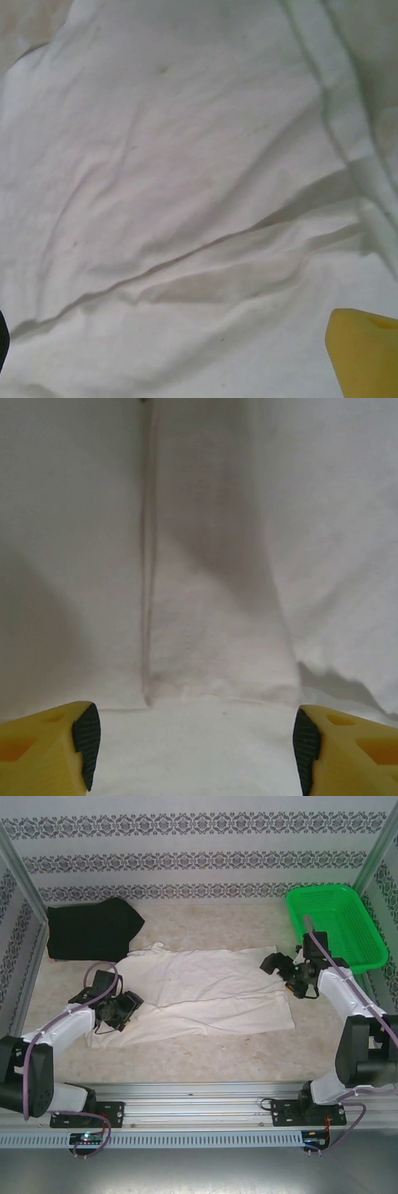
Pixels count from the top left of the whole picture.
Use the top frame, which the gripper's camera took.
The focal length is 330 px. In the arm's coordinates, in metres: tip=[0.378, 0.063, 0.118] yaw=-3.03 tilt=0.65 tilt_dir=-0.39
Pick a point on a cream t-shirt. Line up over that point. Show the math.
Cream t-shirt: pixel (148, 166)
Spot straight below the gripper: (271, 241)
Error right in the picture: about -0.081 m
Error up in the picture: about 0.040 m
Picture right, in the arm's axes = (cos(yaw), sin(yaw)) = (cos(-3.03), sin(-3.03)) = (-0.994, -0.111)
Picture up, in the arm's axes = (-sin(yaw), cos(yaw)) = (0.111, -0.994)
Move = error right * picture right + error up * picture up = -0.081 * (-0.994, -0.111) + 0.040 * (0.111, -0.994) = (0.085, -0.031) m
New position = tip + move = (0.378, 0.063) + (0.085, -0.031) = (0.463, 0.032) m
Distance to move = sqrt(0.085^2 + (-0.031)^2) = 0.090 m
Already lined up (within 0.02 m)? 0.090 >= 0.02, so no
